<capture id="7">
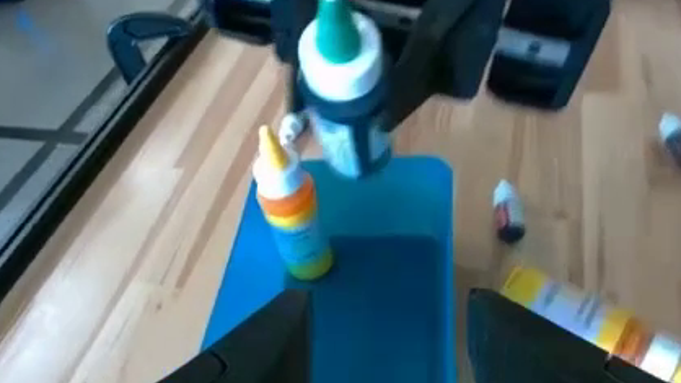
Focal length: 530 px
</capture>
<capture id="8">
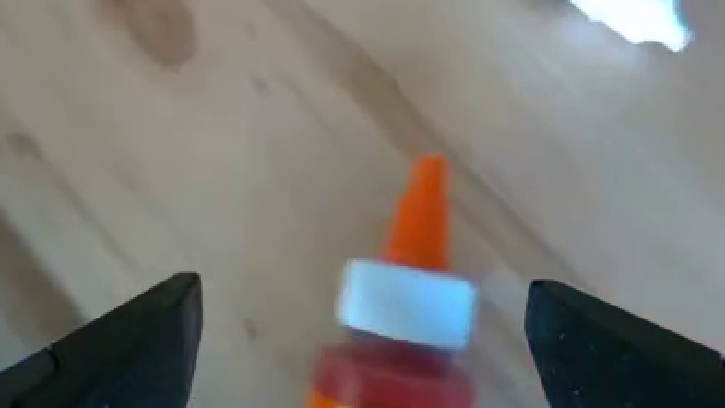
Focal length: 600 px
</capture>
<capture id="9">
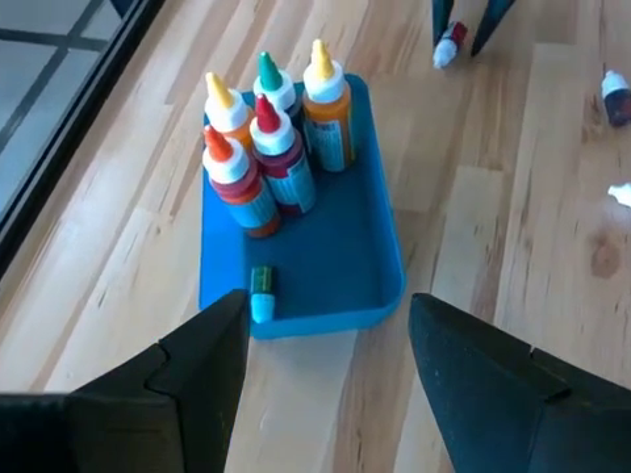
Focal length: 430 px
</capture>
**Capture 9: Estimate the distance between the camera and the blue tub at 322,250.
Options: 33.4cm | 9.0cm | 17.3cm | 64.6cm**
33.4cm

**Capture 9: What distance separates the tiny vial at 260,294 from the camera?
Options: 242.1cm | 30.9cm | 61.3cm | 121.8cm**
30.9cm

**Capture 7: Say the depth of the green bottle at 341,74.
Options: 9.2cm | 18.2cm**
18.2cm

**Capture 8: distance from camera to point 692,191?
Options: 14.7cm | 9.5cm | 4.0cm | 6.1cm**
14.7cm

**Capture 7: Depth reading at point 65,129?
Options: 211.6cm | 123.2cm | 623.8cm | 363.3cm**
211.6cm

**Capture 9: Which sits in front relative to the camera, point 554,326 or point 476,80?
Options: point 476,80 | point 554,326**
point 554,326

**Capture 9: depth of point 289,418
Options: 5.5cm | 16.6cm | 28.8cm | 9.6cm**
28.8cm

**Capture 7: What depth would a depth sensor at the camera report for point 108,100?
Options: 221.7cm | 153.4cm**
221.7cm

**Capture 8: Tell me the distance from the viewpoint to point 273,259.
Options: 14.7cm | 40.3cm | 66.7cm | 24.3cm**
14.7cm

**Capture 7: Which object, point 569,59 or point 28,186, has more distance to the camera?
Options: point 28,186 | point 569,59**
point 28,186

